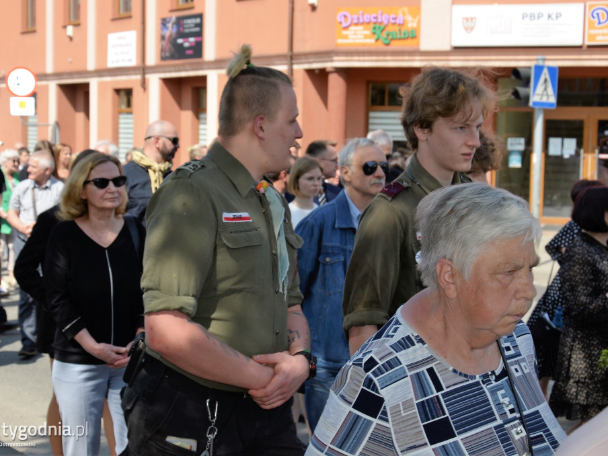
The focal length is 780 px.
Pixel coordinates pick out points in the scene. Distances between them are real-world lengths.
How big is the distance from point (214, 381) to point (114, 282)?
69.6 inches

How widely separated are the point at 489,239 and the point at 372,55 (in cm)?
1680

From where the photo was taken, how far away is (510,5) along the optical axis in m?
17.4

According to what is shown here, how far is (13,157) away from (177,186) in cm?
1227

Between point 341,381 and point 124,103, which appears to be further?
point 124,103

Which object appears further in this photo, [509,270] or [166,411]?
[166,411]

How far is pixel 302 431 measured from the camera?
611 cm

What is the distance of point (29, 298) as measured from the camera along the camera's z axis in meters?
8.15

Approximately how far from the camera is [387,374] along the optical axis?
203 centimetres

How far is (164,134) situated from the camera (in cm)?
787

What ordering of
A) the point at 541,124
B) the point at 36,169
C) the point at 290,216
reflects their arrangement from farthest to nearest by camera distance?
the point at 541,124 > the point at 36,169 > the point at 290,216

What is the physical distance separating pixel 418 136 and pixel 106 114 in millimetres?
23020

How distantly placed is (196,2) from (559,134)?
1040 cm

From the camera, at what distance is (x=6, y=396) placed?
6768mm

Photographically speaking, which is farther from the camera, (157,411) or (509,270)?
(157,411)

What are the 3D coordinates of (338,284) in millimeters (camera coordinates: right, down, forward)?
(208, 337, 4692)

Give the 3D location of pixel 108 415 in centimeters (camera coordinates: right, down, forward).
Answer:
(-116, 111, 463)

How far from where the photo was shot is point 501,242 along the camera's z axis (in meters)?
2.12

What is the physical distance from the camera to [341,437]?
6.65 ft

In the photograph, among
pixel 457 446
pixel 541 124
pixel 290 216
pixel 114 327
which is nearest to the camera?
pixel 457 446

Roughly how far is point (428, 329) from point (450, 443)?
31 cm

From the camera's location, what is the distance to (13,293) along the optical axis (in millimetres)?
12197

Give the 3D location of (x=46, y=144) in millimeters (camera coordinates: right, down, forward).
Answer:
(-3707, -1207, 11189)
